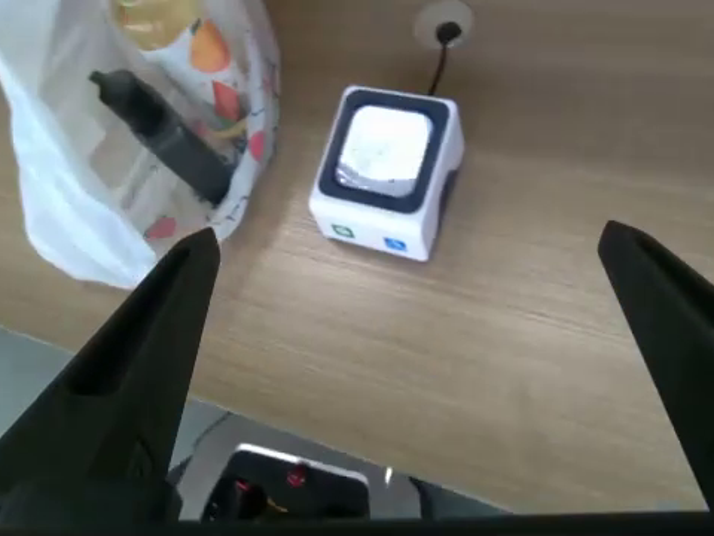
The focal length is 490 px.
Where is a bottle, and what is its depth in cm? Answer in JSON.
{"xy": [134, 101], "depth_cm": 36.6}
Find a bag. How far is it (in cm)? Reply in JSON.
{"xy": [110, 207], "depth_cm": 37.9}
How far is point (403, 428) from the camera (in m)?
0.35
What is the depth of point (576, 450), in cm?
32.2
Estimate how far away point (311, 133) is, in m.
0.45
